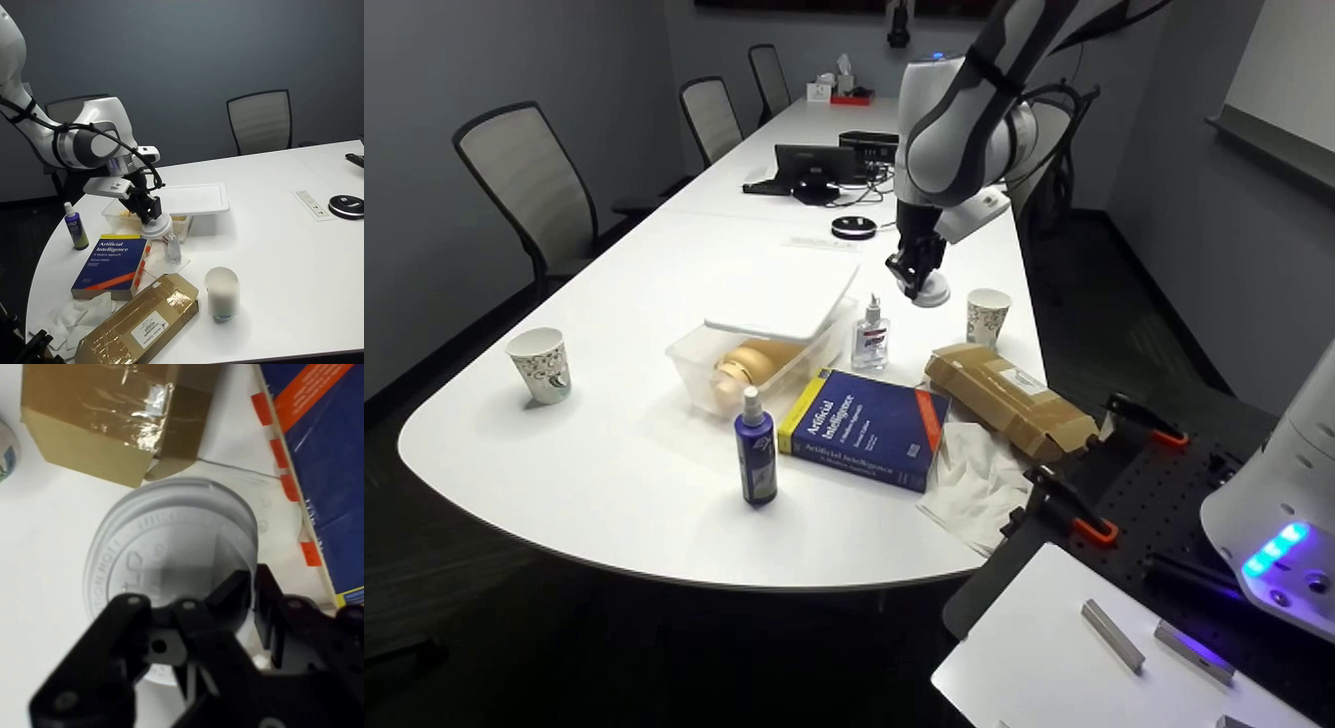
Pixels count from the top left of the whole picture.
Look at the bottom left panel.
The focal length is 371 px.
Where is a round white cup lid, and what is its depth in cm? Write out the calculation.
Location: (174, 538)
Edge pixels: (88, 558), (256, 526)
Apparent size = sqrt((256 - 88)^2 + (558 - 526)^2) = 171 px
Physical size ≈ 7.9 cm
Distance from the camera = focal length * physical size / apparent size = 371 * 7.9 / 171 = 17.1 cm
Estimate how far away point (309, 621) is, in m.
0.116
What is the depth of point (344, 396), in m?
0.271
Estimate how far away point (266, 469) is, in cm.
34.2
